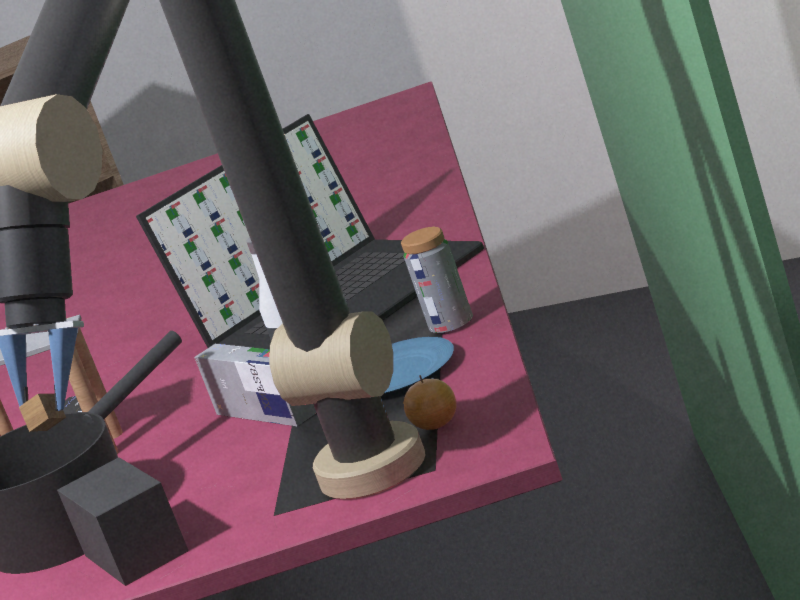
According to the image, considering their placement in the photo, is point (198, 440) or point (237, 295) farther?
point (237, 295)

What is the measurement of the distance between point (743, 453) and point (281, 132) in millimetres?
1285

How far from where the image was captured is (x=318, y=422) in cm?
270.4

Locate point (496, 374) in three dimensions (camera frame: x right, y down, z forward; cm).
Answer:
(12.1, 9.4, 266.1)

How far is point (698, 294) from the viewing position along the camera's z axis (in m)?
3.219

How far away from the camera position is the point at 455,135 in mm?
5184

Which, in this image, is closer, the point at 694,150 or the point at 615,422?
the point at 694,150

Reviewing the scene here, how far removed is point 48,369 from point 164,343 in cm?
55.2

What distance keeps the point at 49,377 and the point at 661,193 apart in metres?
0.980

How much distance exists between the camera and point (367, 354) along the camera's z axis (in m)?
2.422

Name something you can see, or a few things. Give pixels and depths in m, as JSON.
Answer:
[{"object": "box", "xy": [123, 520], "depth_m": 2.428}, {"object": "cube", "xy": [41, 412], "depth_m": 1.974}]

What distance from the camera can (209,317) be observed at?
10.048 ft

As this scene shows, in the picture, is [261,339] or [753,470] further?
[753,470]

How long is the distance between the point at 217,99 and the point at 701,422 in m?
1.962

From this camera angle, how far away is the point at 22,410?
1985 millimetres

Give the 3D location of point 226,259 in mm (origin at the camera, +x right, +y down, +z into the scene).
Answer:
(-254, -59, 3098)

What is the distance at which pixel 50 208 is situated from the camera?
1.975 m

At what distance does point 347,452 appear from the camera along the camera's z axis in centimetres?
246.1
